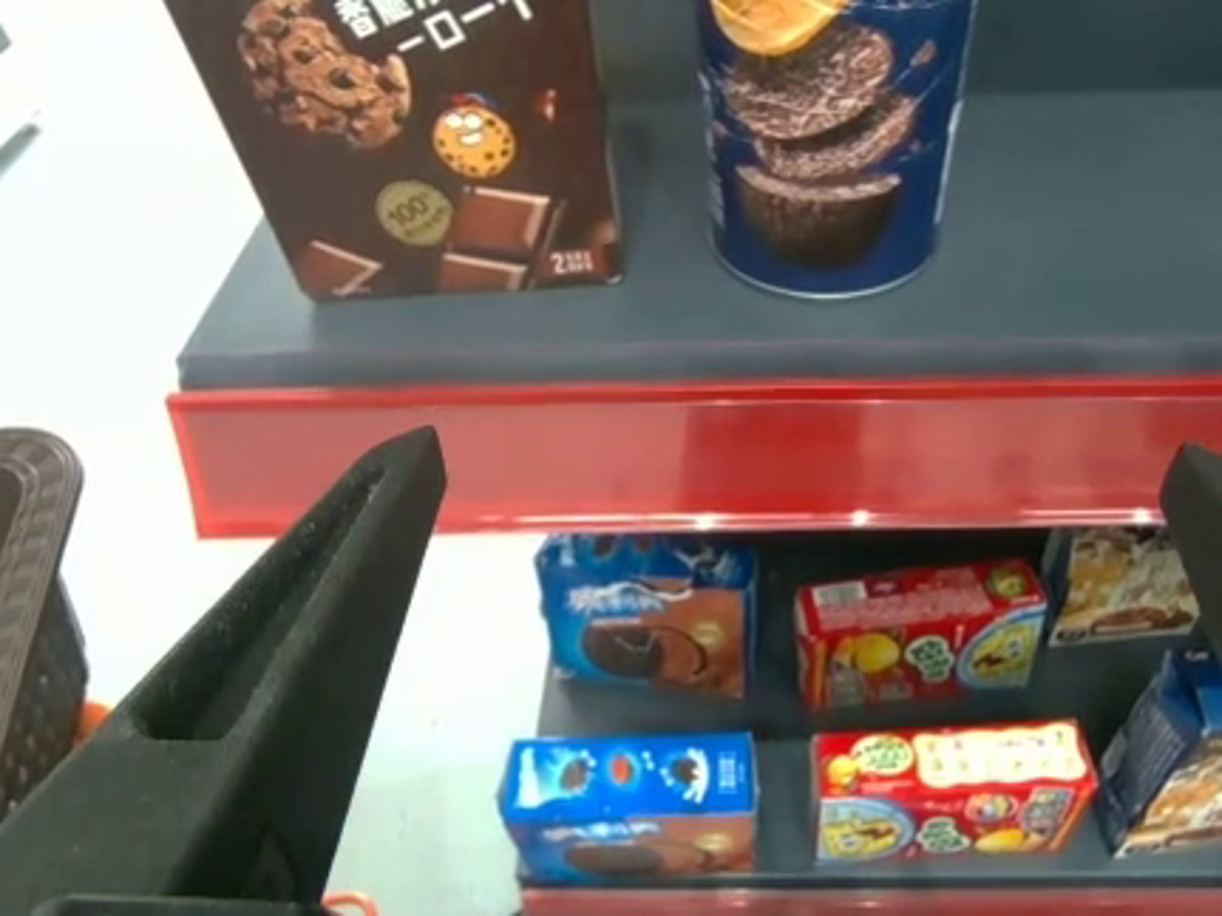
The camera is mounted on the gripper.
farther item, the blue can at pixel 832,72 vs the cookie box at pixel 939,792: the cookie box
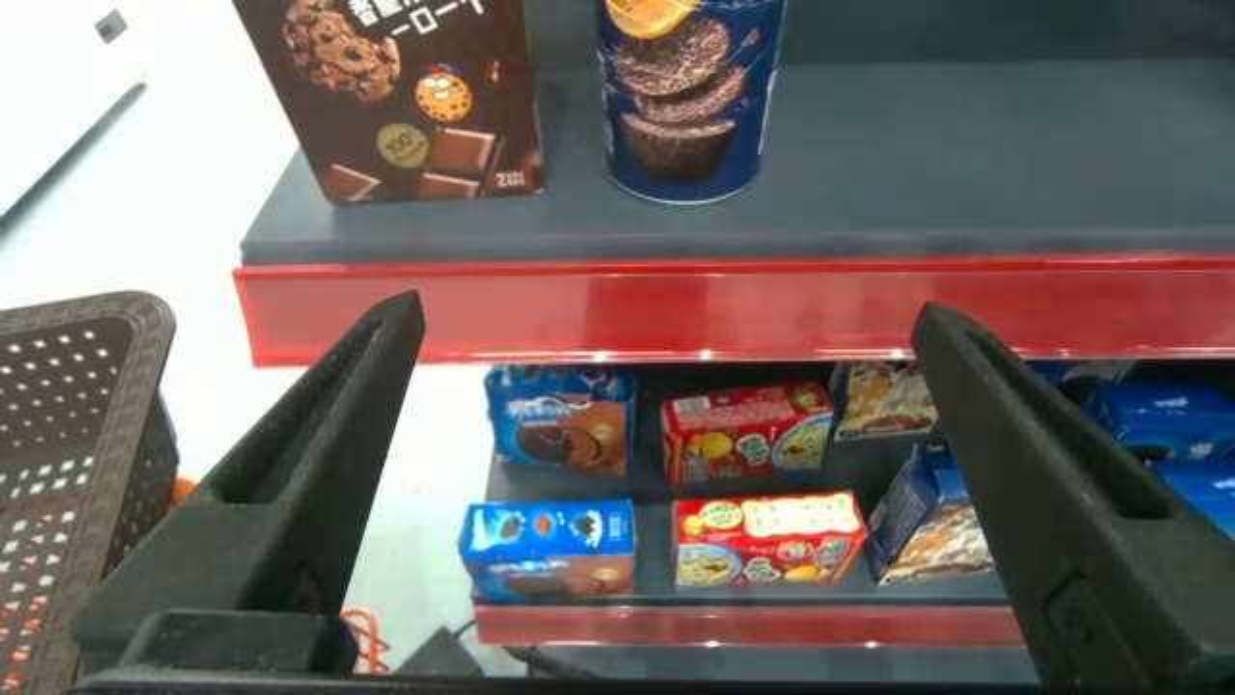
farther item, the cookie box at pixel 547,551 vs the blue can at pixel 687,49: the cookie box
